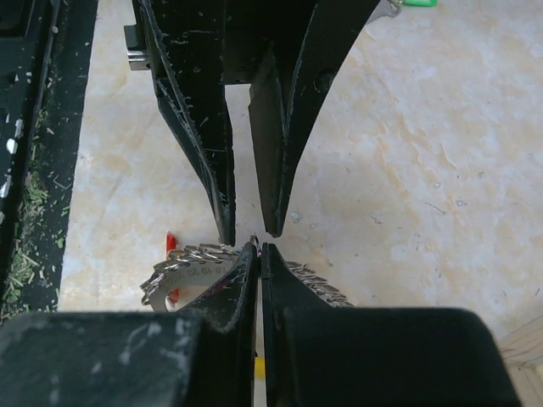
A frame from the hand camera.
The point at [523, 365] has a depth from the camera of 203 millimeters.
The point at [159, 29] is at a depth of 88 millimeters.
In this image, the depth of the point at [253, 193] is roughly 257 millimeters.
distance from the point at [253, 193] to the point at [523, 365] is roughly 208 millimeters
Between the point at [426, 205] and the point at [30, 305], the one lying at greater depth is the point at [426, 205].
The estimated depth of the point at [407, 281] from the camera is 253 millimeters.
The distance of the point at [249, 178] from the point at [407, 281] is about 145 millimeters.
